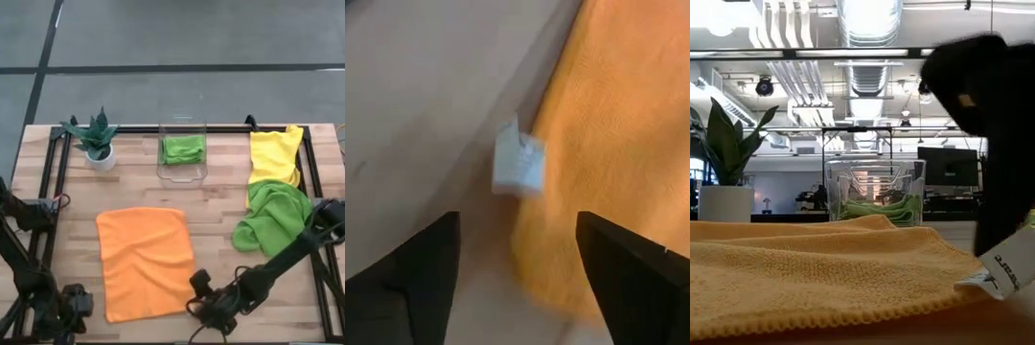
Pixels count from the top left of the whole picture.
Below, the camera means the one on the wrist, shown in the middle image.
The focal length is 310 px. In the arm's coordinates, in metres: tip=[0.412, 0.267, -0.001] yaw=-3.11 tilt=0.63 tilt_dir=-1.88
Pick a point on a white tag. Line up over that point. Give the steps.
White tag: at (518, 168)
Where the gripper would land: (518, 227)
Gap right in the picture ≈ -0.004 m
Gap up in the picture ≈ 0.019 m
Picture right, in the arm's axes = (cos(yaw), sin(yaw)) = (cos(-3.11), sin(-3.11)) = (-1.000, -0.032)
Picture up, in the arm's axes = (-sin(yaw), cos(yaw)) = (0.032, -1.000)
Move = gap right × picture right + gap up × picture up = -0.004 × (-1.000, -0.032) + 0.019 × (0.032, -1.000) = (0.005, -0.019) m
Goal = tip + move = (0.412, 0.267) + (0.005, -0.019) = (0.417, 0.248) m
Distance to move = √(0.005² + (-0.019)²) = 0.01965 m
Lined up already (within 0.02 m)? 0.01965 < 0.02, so yes
